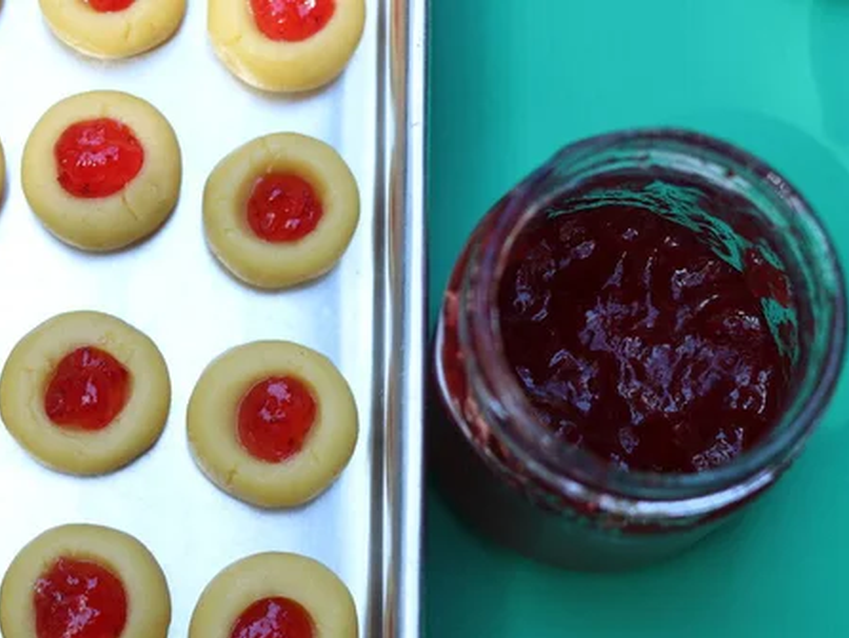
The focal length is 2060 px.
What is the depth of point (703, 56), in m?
0.464
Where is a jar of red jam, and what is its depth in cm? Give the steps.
Position in the image: (632, 347)
Edge pixels: (495, 538), (770, 168)
Size in the image = √((770 - 495)² + (538 - 168)²) = 461 px
Actual size ≈ 8.7 cm
Depth = focal length · actual size / size in the image = 2060 · 8.7 / 461 = 38.9 cm
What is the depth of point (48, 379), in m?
0.431
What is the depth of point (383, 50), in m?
0.456
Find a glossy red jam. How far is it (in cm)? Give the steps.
Position in the image: (640, 339)
Edge pixels: (514, 244), (762, 435)
Size in the image = √((762 - 514)² + (435 - 244)²) = 313 px
Actual size ≈ 5.9 cm
Depth = focal length · actual size / size in the image = 2060 · 5.9 / 313 = 38.8 cm
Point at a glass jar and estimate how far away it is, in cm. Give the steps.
Position in the image: (570, 477)
Edge pixels: (493, 538), (768, 168)
Size in the image = √((768 - 493)² + (538 - 168)²) = 461 px
Actual size ≈ 8.4 cm
Depth = focal length · actual size / size in the image = 2060 · 8.4 / 461 = 37.5 cm
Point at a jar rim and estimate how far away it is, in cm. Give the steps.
Position in the image: (577, 459)
Edge pixels: (615, 513), (684, 132)
Size in the image = √((684 - 615)² + (513 - 132)²) = 387 px
Actual size ≈ 6.8 cm
Depth = focal length · actual size / size in the image = 2060 · 6.8 / 387 = 36.2 cm
